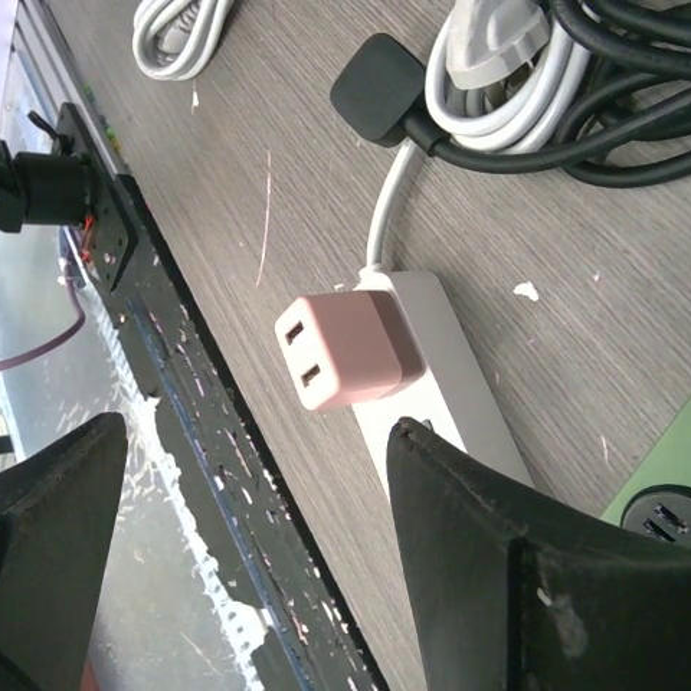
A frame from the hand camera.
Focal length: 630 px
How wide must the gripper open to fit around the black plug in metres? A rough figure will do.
0.03
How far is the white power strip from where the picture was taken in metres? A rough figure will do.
0.24
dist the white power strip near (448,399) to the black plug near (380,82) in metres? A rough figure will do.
0.13
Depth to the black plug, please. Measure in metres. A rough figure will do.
0.25
